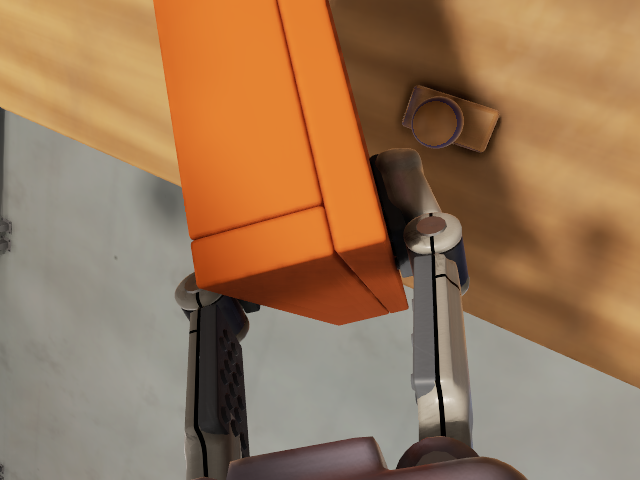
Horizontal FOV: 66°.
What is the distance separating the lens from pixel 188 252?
162.6cm

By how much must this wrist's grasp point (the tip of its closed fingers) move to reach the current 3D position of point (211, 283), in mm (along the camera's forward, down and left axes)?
(-45, 12, 19)

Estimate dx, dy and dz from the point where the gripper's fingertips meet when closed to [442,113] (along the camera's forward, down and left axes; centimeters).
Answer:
(16.2, -7.1, -7.3)

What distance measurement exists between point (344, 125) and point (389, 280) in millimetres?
50

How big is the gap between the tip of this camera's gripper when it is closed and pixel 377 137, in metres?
0.27

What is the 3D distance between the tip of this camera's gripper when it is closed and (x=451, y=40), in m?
0.27

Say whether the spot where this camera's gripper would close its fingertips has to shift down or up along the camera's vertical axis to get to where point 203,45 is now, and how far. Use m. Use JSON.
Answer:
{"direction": "up", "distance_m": 0.033}

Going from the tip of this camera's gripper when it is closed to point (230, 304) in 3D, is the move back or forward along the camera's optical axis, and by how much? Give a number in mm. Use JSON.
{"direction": "back", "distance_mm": 19}

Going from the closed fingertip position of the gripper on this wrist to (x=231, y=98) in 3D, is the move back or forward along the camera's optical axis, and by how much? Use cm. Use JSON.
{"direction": "back", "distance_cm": 3.8}

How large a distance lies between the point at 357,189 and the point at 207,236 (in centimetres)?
2.8

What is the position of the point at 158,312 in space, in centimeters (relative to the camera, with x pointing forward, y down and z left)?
(175.2, 25.8, 57.4)

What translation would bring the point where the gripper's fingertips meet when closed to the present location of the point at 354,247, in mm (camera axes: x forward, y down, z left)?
(-48, 5, -6)

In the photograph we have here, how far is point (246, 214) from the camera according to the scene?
0.282 ft

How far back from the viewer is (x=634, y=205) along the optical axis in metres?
0.33

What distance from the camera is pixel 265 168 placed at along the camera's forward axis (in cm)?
8.7

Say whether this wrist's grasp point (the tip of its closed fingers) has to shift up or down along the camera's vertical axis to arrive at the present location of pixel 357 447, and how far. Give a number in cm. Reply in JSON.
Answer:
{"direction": "down", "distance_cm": 3.0}

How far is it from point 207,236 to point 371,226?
0.03 m

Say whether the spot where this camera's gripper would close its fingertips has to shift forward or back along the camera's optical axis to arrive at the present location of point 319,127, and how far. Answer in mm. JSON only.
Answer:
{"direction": "back", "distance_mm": 43}

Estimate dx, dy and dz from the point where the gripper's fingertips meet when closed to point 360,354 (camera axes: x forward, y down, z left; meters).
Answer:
(1.347, 0.347, -0.121)

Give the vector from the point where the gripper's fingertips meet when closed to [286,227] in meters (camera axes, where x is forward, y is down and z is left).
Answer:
(-0.046, 0.002, 0.006)
